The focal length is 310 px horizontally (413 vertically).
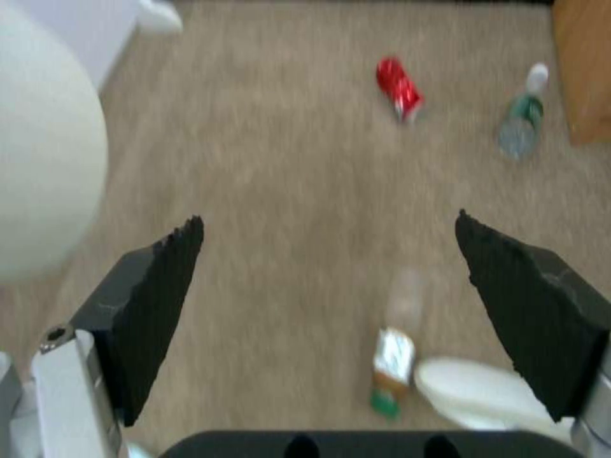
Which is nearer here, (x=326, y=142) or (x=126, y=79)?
(x=326, y=142)

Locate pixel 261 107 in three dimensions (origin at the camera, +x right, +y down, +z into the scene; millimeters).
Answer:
(-101, -211, 724)

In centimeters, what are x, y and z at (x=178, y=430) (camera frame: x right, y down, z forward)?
(-20.5, 24.6, 49.8)

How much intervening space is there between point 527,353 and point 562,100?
72.6cm

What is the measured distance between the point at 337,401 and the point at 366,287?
0.150 meters

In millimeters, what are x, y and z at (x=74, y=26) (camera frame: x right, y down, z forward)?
(-552, -363, 739)

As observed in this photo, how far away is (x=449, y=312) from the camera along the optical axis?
1.664ft

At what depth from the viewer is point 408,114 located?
63.5cm

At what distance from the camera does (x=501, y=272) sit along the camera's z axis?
0.100 metres

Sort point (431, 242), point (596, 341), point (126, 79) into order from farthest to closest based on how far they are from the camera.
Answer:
point (126, 79), point (431, 242), point (596, 341)

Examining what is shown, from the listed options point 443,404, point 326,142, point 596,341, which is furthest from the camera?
point 326,142

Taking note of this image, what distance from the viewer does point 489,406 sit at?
37.8 cm

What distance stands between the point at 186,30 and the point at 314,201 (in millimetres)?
579

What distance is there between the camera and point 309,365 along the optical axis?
0.510 m

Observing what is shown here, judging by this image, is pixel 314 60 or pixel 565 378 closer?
pixel 565 378

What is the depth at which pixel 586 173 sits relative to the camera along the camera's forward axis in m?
0.555

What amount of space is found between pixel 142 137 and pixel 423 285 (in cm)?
67.6

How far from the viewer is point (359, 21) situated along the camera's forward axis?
791 millimetres

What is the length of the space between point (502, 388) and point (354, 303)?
0.747 feet

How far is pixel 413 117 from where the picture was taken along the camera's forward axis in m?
0.643

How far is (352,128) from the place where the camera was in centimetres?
67.4

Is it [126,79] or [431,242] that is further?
[126,79]
